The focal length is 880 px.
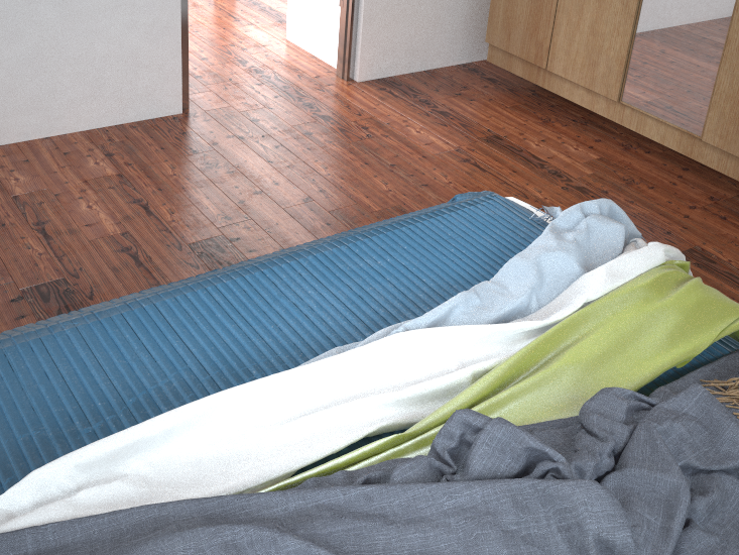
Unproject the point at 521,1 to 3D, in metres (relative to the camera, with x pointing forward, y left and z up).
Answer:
(4.05, -0.73, 1.31)

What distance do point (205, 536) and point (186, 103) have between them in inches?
109

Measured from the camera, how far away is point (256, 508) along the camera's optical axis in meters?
1.53

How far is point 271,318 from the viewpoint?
85.4 inches

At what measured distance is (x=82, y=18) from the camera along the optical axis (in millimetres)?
3390

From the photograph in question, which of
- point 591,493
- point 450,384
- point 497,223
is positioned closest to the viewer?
point 591,493

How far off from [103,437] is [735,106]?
2.63 metres

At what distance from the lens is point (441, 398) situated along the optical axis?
193 centimetres

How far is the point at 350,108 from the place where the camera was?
4.06 m

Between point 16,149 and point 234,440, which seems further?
point 16,149

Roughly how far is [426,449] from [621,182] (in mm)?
2201

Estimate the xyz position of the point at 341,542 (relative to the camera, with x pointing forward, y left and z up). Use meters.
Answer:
(1.46, 0.04, -0.41)

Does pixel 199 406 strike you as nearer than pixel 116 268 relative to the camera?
Yes

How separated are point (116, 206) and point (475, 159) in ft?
4.82

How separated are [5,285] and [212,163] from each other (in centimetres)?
101

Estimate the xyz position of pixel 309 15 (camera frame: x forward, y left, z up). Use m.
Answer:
(4.57, 0.33, 1.39)

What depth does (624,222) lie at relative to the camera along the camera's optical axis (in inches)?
103

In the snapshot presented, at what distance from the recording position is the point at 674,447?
5.64ft

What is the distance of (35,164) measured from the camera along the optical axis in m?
3.36

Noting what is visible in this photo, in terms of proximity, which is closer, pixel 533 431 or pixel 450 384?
pixel 533 431

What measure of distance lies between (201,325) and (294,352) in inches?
9.5

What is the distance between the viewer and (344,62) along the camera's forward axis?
432cm

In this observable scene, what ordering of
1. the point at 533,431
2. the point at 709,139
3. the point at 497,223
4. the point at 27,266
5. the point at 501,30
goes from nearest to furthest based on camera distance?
the point at 533,431 → the point at 497,223 → the point at 27,266 → the point at 709,139 → the point at 501,30
